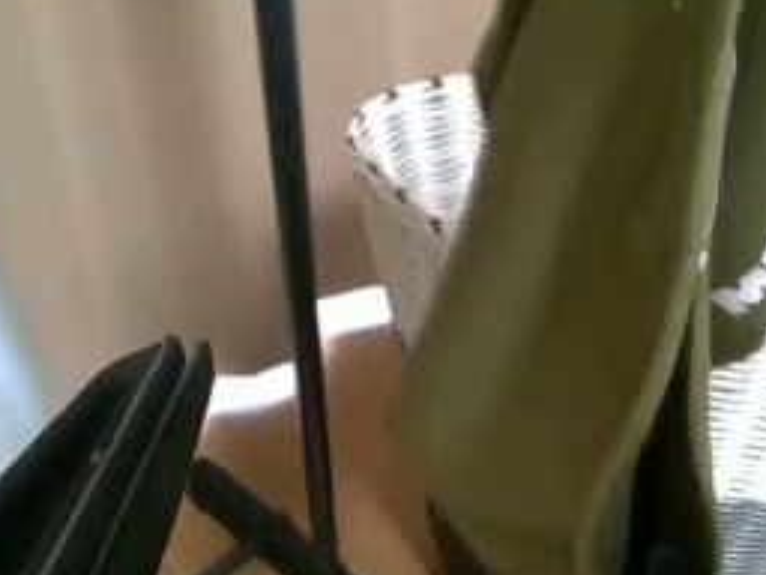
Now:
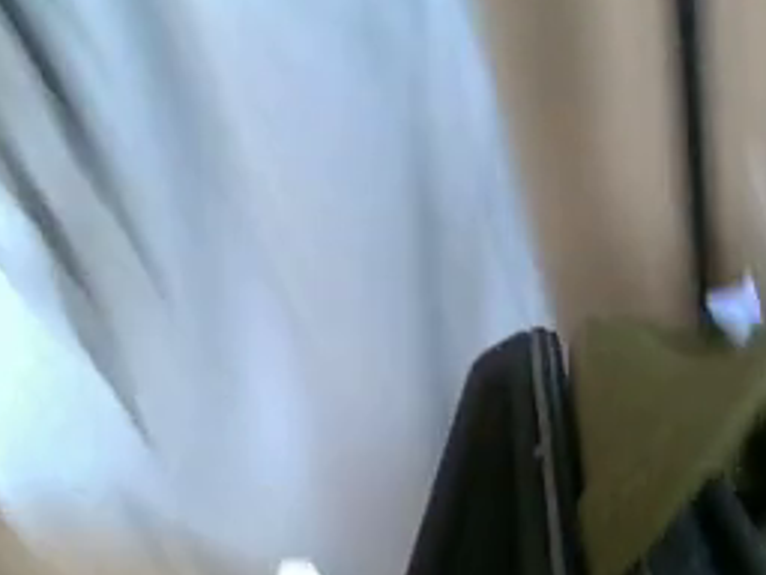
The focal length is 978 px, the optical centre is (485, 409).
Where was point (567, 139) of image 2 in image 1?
out of view
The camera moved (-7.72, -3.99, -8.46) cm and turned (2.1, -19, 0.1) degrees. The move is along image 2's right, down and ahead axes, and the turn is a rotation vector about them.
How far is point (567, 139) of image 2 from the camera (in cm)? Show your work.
Same point in image 1: out of view, so can't triangulate
Estimated depth ≈ 79.6 cm
